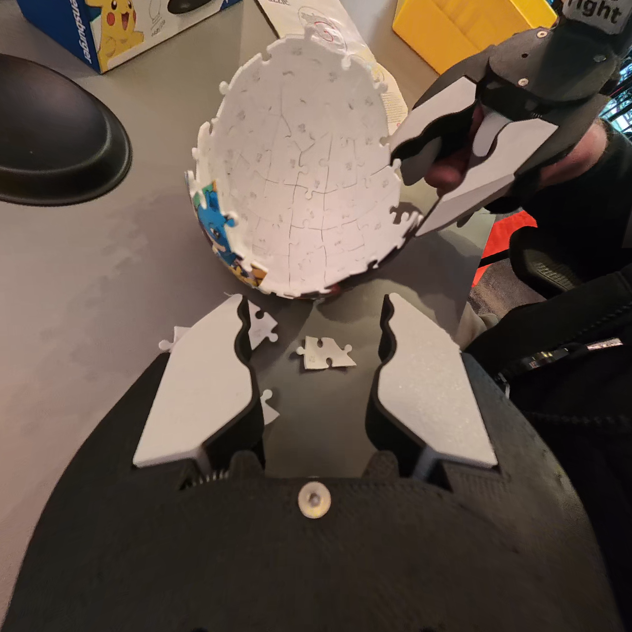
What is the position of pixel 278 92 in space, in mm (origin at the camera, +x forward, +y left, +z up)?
(152, 22, 128)

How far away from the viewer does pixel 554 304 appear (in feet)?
0.870

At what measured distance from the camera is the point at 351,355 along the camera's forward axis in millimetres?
204

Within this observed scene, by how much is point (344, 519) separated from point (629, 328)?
30.4cm

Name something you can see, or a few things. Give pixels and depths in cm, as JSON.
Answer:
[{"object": "black round stand", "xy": [51, 136], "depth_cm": 14.1}, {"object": "blue puzzle box", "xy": [119, 31], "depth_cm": 16.9}, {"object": "yellow bin", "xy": [461, 37], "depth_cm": 38.1}, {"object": "grey table", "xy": [85, 273], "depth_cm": 14.2}, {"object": "half-built puzzle ball", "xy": [301, 177], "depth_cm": 17.9}]

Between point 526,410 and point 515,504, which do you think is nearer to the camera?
point 515,504

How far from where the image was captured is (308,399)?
0.586 feet

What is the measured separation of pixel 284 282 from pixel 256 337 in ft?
0.153

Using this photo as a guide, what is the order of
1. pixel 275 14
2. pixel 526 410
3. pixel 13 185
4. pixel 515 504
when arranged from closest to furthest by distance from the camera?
pixel 515 504
pixel 13 185
pixel 526 410
pixel 275 14

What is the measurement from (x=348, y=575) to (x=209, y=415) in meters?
0.045

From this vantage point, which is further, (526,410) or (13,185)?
(526,410)

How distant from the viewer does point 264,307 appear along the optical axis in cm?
18.3

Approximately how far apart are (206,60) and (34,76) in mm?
126

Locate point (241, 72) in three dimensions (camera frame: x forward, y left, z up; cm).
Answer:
(13.9, 3.9, 12.8)

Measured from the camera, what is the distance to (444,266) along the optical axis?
0.291 m

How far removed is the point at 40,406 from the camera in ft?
0.394

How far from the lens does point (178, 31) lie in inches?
8.35

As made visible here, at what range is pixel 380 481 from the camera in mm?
51
